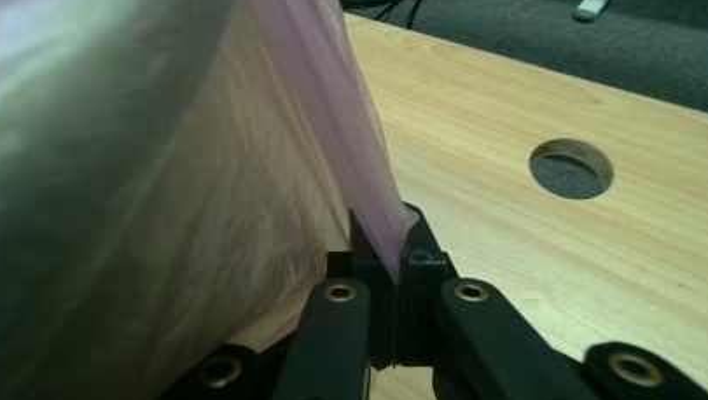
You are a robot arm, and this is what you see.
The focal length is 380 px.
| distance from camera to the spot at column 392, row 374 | 19 cm |
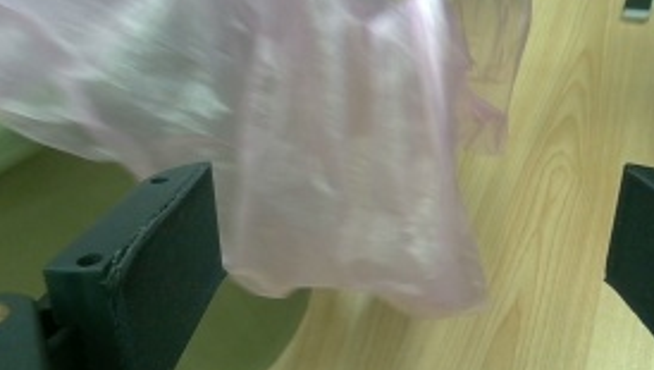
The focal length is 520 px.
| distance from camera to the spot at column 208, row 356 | 25 cm |
